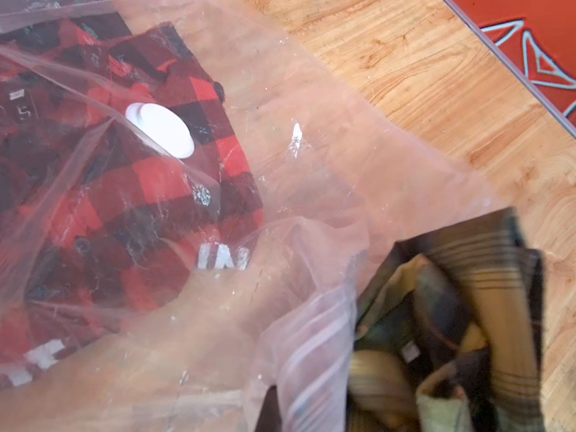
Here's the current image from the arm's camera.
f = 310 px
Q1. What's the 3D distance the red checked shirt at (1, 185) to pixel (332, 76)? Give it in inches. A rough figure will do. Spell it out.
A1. thirteen inches

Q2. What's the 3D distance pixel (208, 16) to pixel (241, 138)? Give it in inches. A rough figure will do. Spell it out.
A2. seven inches

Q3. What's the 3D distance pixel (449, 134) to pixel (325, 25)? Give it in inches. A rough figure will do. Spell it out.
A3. eight inches

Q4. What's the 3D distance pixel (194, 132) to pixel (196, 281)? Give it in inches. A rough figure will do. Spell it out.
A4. five inches

